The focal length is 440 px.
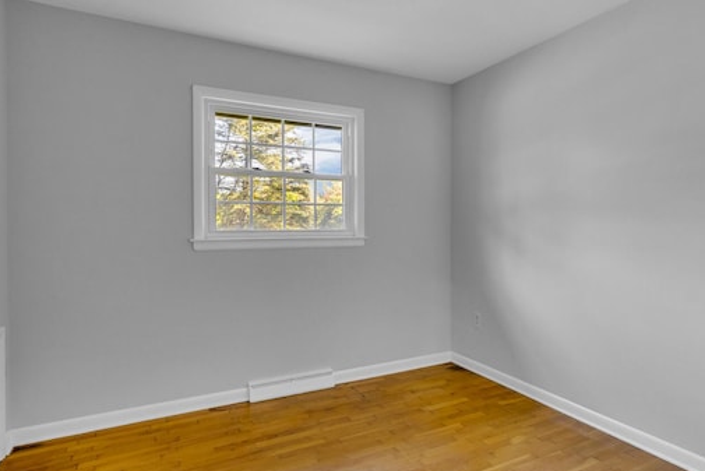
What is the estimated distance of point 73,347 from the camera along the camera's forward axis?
287 cm

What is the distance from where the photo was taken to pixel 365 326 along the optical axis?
3.73 meters

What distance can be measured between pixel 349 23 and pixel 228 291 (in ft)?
6.68

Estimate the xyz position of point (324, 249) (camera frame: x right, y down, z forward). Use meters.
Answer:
(-0.22, 0.11, 3.57)

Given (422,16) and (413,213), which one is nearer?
(422,16)

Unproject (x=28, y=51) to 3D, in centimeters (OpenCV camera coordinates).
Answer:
(-192, -110, 276)

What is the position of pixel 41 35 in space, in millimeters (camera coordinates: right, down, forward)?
(-1862, -1203, 2777)

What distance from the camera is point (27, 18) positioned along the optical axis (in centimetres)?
275

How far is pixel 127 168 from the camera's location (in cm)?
297

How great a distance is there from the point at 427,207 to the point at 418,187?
8.1 inches

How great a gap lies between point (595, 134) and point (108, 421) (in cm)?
363

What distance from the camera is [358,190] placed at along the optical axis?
369 centimetres

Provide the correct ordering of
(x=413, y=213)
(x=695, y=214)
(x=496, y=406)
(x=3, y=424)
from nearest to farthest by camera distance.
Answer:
(x=695, y=214)
(x=3, y=424)
(x=496, y=406)
(x=413, y=213)

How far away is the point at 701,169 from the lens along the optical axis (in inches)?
83.6

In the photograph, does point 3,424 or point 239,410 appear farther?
point 239,410

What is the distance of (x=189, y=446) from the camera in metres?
2.67

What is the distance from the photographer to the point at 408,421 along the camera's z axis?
2901 millimetres

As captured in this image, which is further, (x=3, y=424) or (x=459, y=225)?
(x=459, y=225)

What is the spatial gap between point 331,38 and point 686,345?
292 cm

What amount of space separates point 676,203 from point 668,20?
102cm

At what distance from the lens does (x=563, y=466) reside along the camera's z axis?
89.8 inches

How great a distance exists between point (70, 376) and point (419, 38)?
3.19 m

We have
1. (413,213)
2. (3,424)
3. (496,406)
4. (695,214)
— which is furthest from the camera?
(413,213)
